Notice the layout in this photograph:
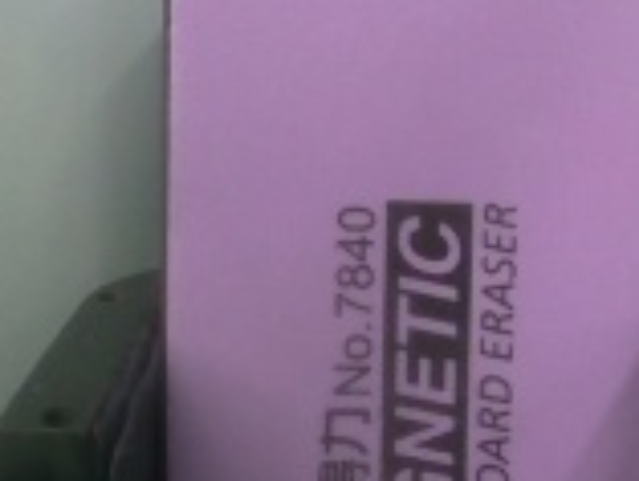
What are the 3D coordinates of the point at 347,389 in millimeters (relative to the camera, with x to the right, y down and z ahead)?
(3, 13, 78)

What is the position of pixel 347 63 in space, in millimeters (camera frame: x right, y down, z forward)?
(2, -15, 79)

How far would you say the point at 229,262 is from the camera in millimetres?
78

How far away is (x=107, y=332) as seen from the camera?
8.2 centimetres

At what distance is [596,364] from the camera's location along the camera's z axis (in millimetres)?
81

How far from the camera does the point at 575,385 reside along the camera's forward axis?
8.1 centimetres

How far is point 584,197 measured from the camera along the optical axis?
3.17 inches

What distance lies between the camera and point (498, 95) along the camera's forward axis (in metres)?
0.080

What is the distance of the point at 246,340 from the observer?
78 mm

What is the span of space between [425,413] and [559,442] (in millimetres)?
13

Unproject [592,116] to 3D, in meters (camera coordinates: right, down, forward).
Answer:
(0.025, -0.011, 0.081)

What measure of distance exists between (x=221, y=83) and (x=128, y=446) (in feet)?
0.105

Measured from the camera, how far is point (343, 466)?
0.256 ft

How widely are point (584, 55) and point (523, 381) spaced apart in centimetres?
3.0

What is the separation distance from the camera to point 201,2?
3.09 inches
